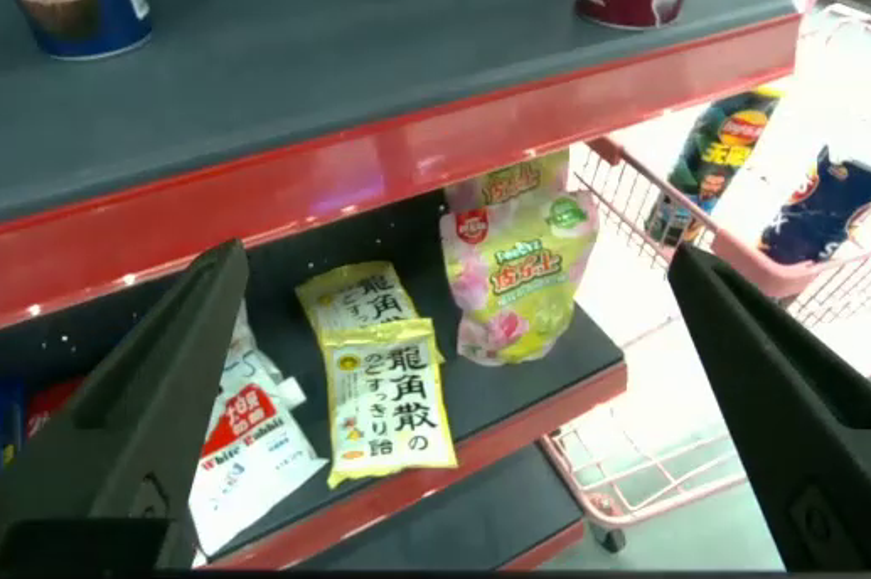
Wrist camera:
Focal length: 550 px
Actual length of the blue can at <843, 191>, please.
4 inches
